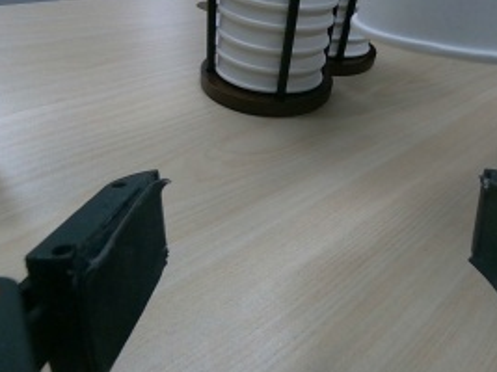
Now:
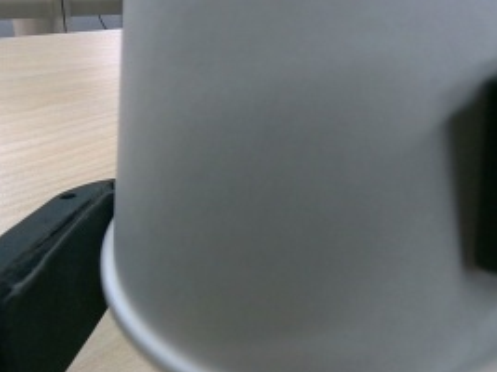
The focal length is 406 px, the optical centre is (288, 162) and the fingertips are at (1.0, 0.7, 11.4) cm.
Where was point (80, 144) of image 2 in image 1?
[140, 99]
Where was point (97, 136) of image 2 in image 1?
[155, 92]
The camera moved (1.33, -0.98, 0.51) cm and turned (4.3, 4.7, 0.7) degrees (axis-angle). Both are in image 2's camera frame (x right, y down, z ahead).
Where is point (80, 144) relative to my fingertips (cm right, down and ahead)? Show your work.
In image 1: (140, 99)
Lens distortion: small
Corrected for the turn = (140, 99) rotated by (-4.3, -4.7, -0.7) degrees = (102, 130)
Parallax in x = 102 - 80 = 22 px
Pixels from centre = 102 - 288 = -186 px
Depth = (focal length · move right - pixels from centre · move ahead) / parallax = (406 · 1.33 - (-186) · 0.51) / 22 = (539.98 - (-94.86)) / 22 = 634.84 / 22 = 28.9 cm
Right of the camera = (x - centre x) · depth / focal length = (80 - 288) · 28.9 / 406 = -14.8 cm
Down from the camera = (y - centre y) · depth / focal length = (144 - 162) · 28.9 / 406 = -1.3 cm
Offset = (right, down, depth) - fingertips = (-14.8, -1.3, 28.9) - (1.0, 0.7, 11.4) = (-15.8, -2.0, 17.5) cm
Would the fingertips close on that exact spot? no
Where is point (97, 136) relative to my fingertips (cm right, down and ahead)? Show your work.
In image 1: (155, 92)
Lens distortion: small
Corrected for the turn = (155, 92) rotated by (-4.3, -4.7, -0.7) degrees = (118, 123)
Parallax in x = 118 - 97 = 21 px
Pixels from centre = 118 - 288 = -170 px
Depth = (focal length · move right - pixels from centre · move ahead) / parallax = (406 · 1.33 - (-170) · 0.51) / 21 = (539.98 - (-86.7)) / 21 = 626.68 / 21 = 29.8 cm
Right of the camera = (x - centre x) · depth / focal length = (97 - 288) · 29.8 / 406 = -14.0 cm
Down from the camera = (y - centre y) · depth / focal length = (136 - 162) · 29.8 / 406 = -1.9 cm
Offset = (right, down, depth) - fingertips = (-14.0, -1.9, 29.8) - (1.0, 0.7, 11.4) = (-15.0, -2.6, 18.4) cm
Would the fingertips close on that exact spot? no
